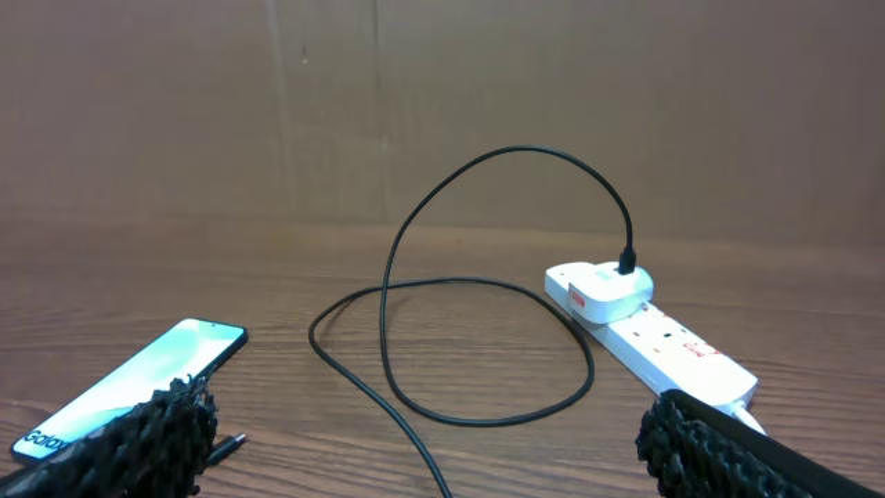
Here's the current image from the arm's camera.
- How big is the sideways gap from the hand to the phone at (x=132, y=385), and which way in cm? A rough figure will do. Answer in a sentence.
- To line the gripper up with the phone at (x=132, y=385), it needs to move 24 cm to the left.
- Report the depth value at the adapter at (x=607, y=288). Give it in cm. A rough figure will do. Answer in a sentence.
- Relative to the camera, the adapter at (x=607, y=288) sits at a depth of 38 cm.
- Check whether the adapter at (x=607, y=288) lies right of the TCP. Reply YES or NO.
- YES.
